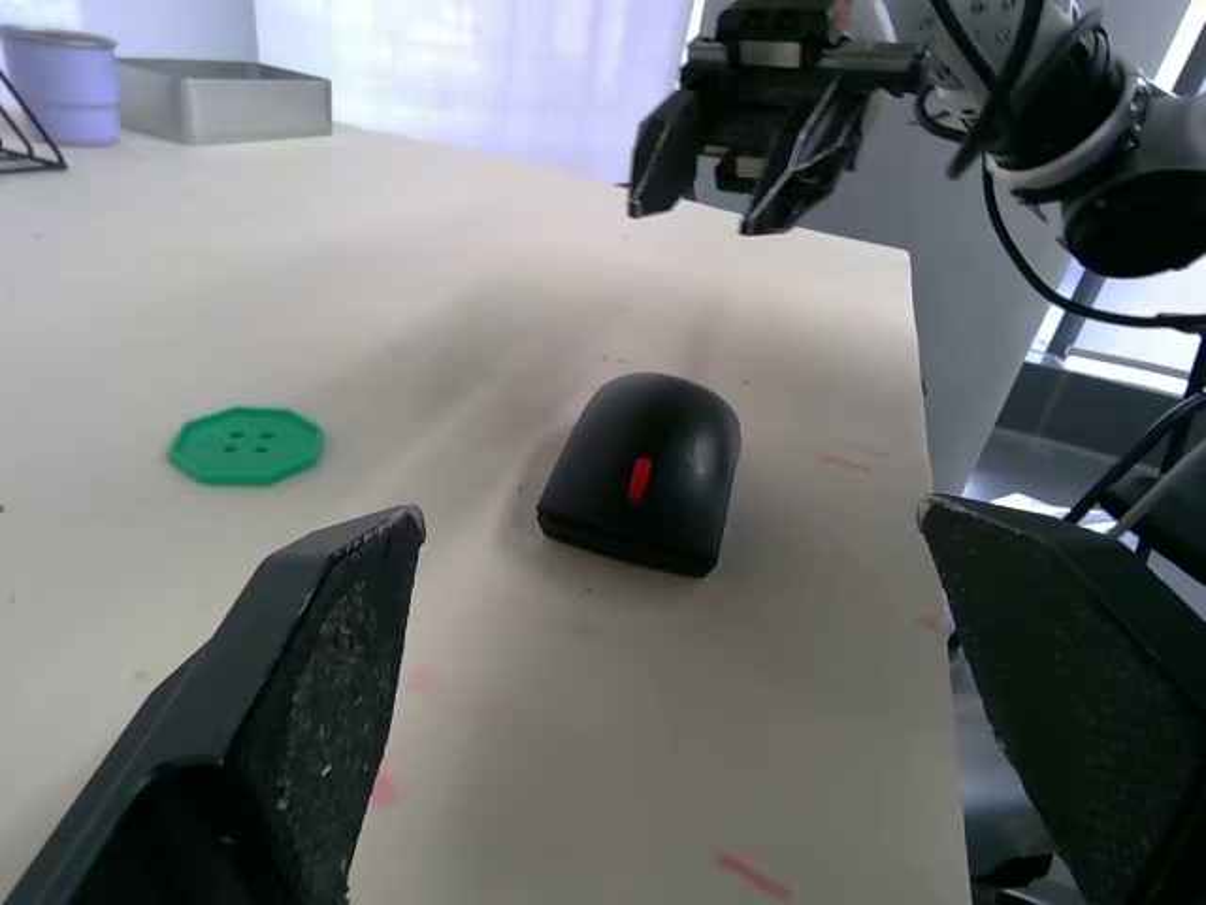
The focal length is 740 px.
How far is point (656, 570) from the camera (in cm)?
23.6
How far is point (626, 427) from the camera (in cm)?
25.8
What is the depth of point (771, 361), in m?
0.422
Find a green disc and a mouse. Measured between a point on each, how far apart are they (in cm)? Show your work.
Green disc: pixel (236, 444), depth ≈ 25.7 cm
Mouse: pixel (637, 491), depth ≈ 23.8 cm
Offset across the image ≈ 14.0 cm
Depth offset = 25.7 − 23.8 = 1.9 cm
Straight-line distance = √(offset across the image² + depth offset²) = √(14.0² + 1.9²) = 14.1 cm
